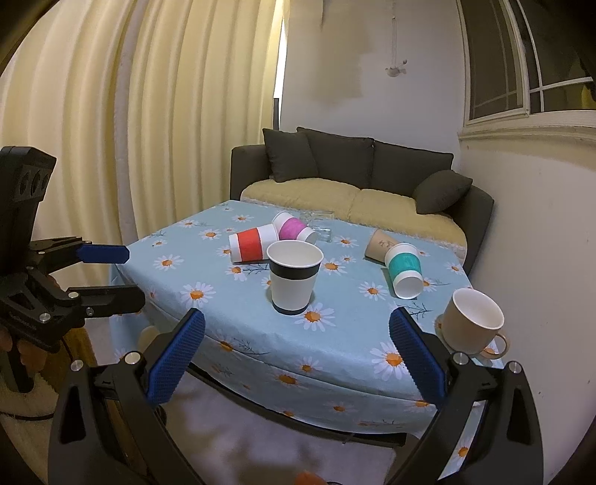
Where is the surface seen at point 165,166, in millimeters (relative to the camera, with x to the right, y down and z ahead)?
(-618, -385, 914)

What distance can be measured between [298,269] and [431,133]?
1577 mm

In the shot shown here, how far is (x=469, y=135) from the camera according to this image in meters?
0.987

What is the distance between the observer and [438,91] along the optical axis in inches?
42.54

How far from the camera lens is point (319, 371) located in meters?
0.266

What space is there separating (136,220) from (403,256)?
1.027m

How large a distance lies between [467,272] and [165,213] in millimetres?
1519

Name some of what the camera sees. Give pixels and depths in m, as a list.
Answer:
- blue daisy cloth [354, 336]: 0.292 m
- pink-sleeved cup [294, 228]: 0.483 m
- red-sleeved cup [253, 244]: 0.419 m
- teal-sleeved cup [404, 269]: 0.364 m
- beige mug [471, 322]: 0.220 m
- brown cup [381, 244]: 0.462 m

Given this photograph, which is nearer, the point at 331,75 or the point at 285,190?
the point at 285,190

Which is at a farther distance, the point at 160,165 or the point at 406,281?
the point at 160,165

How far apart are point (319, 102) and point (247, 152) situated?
0.807 metres

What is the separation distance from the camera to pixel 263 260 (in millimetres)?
463

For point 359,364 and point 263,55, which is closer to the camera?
point 359,364

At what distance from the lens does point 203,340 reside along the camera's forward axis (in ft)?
1.125

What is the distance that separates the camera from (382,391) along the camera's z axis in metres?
0.241

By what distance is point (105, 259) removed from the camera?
17.0 centimetres

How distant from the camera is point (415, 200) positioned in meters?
1.161

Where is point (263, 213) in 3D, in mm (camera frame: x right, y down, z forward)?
(-98, -105, 707)
